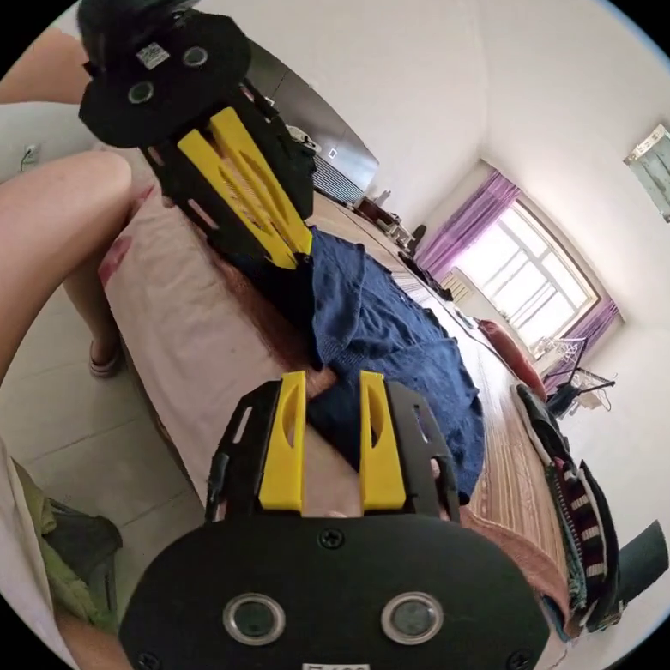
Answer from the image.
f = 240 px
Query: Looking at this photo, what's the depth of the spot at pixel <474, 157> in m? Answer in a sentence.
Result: The distance from the camera to the spot at pixel <474, 157> is 4.28 m.
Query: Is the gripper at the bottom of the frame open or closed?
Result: It's open.
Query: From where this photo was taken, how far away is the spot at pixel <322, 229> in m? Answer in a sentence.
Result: From the lens, the spot at pixel <322, 229> is about 0.96 m away.
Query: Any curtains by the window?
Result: Yes, there are purple curtains at the window.
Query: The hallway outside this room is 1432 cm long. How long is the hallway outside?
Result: 1432 cm
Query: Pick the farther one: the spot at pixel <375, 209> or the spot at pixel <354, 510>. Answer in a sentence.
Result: When the spot at pixel <375, 209> and the spot at pixel <354, 510> are compared by camera distance, the farther is the spot at pixel <375, 209>.
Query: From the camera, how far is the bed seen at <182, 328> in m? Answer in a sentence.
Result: The distance from the camera to the bed seen at <182, 328> comes out to 0.29 m.
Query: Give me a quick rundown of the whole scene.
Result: It's a bedroom seen through a fisheye lens, with a dark blue garment lying on a bed and two black grippers with yellow fingers near it. A person's bare legs are at the left, and a bright window with purple curtains is at the back right. More clothes are piled along the right side of the bed.
